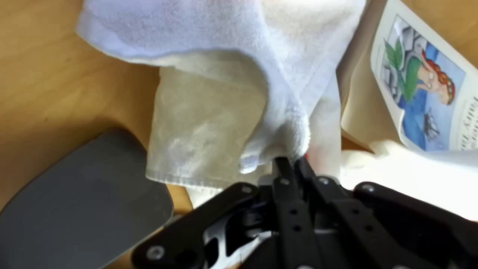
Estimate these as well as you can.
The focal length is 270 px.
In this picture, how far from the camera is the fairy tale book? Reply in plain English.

The distance from the camera to the fairy tale book is 9.7 in.

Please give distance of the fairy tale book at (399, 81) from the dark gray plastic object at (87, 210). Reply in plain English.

The distance separating the fairy tale book at (399, 81) and the dark gray plastic object at (87, 210) is roughly 11.0 in.

